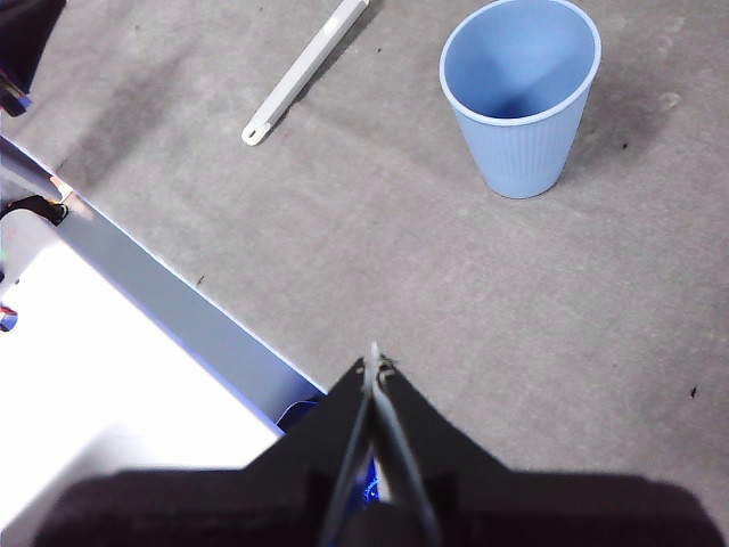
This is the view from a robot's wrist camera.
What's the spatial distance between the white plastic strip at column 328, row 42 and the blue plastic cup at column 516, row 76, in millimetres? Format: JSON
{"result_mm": 196}

